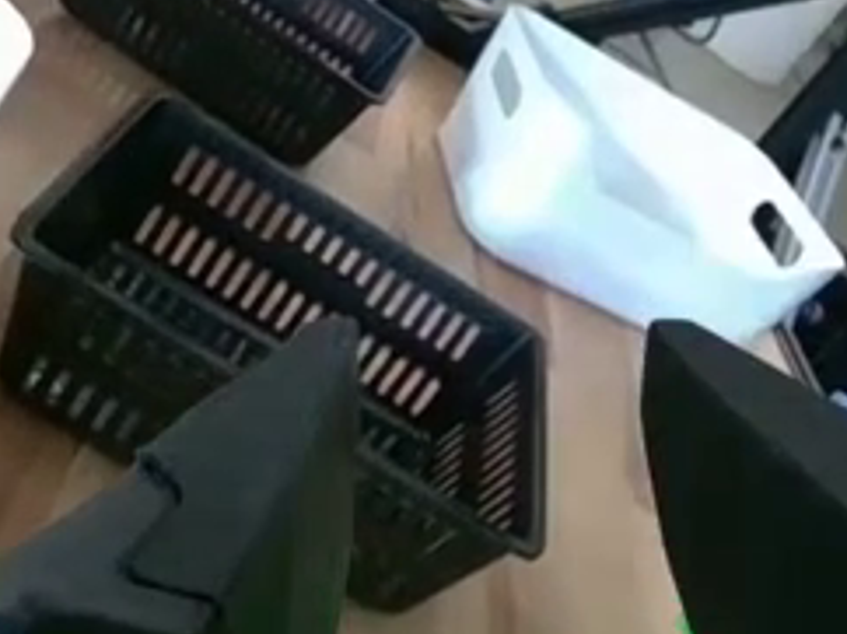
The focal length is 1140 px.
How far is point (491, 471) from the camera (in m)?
0.345
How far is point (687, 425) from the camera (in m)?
0.093
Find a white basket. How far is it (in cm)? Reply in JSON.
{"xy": [593, 208], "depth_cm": 54.8}
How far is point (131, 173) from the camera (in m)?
0.372
